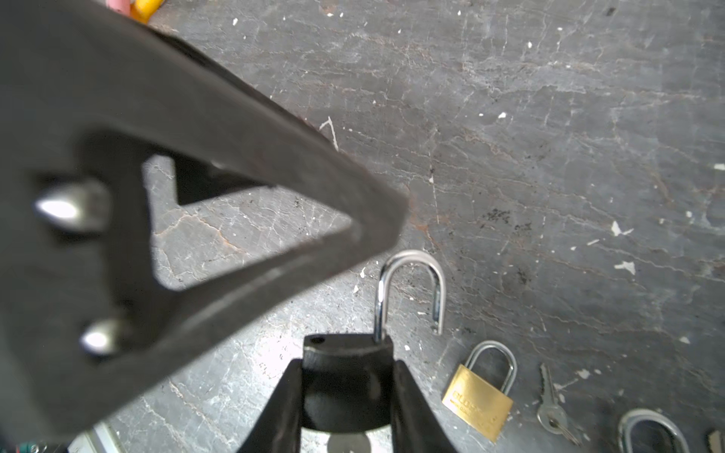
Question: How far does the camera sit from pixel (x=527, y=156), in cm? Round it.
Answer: 20 centimetres

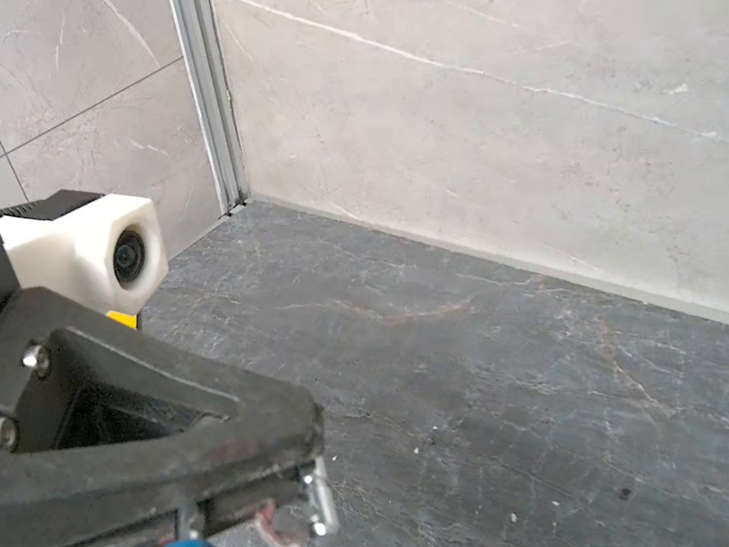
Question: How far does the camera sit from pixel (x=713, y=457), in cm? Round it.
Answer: 40 centimetres

